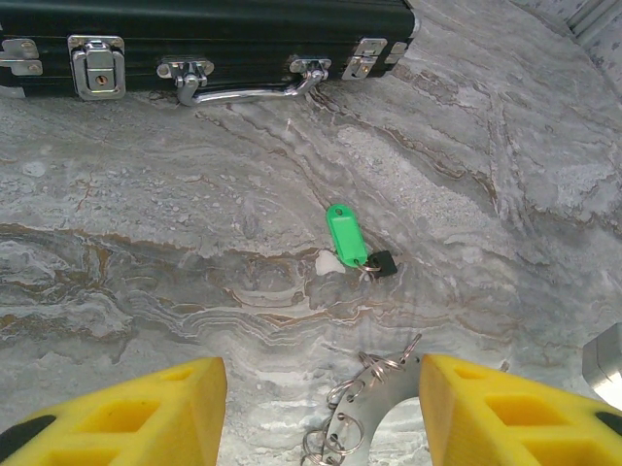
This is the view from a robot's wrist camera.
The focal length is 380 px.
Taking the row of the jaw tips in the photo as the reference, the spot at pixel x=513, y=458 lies below it.
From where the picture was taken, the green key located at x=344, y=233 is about 26.8 centimeters away.
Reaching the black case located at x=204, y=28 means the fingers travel 6.9 centimeters left, 8.5 centimeters up and 18.4 centimeters forward.
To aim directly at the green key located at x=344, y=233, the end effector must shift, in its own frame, down.
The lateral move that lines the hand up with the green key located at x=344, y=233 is 1.7 centimeters right.
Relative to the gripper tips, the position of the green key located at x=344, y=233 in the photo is higher.
